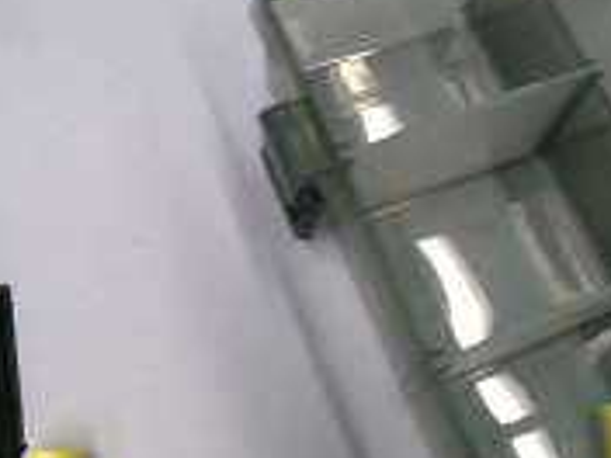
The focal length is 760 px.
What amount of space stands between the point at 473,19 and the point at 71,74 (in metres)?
0.115

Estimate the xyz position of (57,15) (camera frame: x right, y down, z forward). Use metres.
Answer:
(-0.072, -0.062, 0.222)

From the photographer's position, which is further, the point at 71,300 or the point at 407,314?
the point at 71,300

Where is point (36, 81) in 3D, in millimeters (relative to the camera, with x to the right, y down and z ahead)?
(-76, -41, 214)

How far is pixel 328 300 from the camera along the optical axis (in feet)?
0.635

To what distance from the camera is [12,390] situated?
83 mm

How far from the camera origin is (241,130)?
0.211 metres

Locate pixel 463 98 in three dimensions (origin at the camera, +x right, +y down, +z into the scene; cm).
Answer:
(4.5, -3.7, 21.4)

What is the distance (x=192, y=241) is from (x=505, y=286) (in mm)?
82

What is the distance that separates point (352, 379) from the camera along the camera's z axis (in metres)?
0.186

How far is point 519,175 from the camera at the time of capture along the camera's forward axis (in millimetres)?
206

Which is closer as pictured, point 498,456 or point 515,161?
point 498,456

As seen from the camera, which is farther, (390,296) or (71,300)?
(71,300)

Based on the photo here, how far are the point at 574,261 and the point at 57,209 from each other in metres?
0.137

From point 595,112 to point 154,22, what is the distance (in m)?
0.126

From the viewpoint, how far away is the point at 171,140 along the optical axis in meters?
0.209

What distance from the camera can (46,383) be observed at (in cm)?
18.4

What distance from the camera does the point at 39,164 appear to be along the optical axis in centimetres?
20.5

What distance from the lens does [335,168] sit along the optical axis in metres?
0.165

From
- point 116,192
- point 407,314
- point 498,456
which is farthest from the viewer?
point 116,192

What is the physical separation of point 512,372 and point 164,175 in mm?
104

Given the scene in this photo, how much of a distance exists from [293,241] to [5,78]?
0.095 meters

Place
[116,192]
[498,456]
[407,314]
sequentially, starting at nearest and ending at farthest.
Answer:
[407,314] < [498,456] < [116,192]
